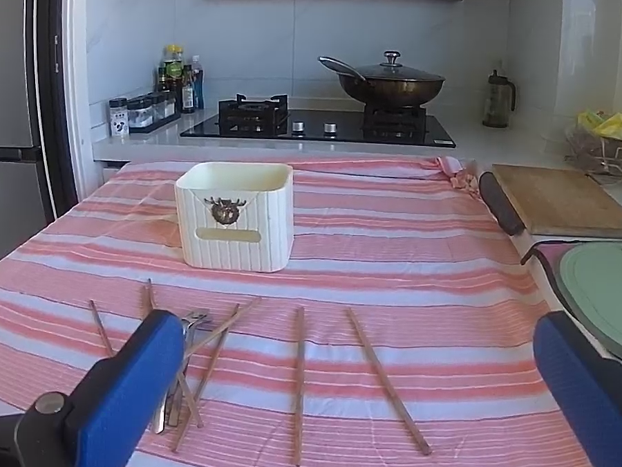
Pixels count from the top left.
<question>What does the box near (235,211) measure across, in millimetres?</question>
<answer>168</answer>
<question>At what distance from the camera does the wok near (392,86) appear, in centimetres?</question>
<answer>114.4</answer>
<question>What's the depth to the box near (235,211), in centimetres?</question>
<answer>56.7</answer>
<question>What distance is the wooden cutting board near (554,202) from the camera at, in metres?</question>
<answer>0.693</answer>
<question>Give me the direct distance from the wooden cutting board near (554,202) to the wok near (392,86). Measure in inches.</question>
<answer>23.5</answer>
